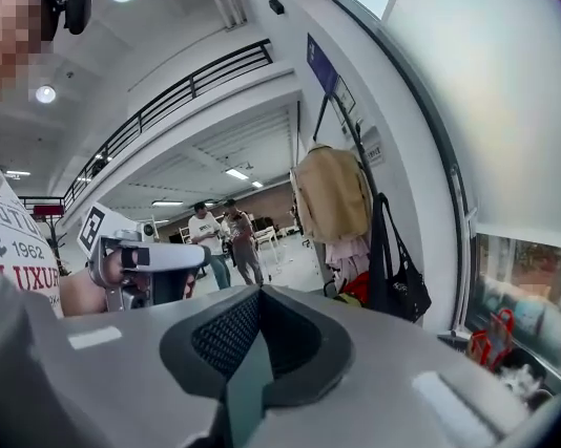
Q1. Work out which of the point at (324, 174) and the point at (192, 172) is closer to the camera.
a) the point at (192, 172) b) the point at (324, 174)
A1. b) the point at (324, 174)

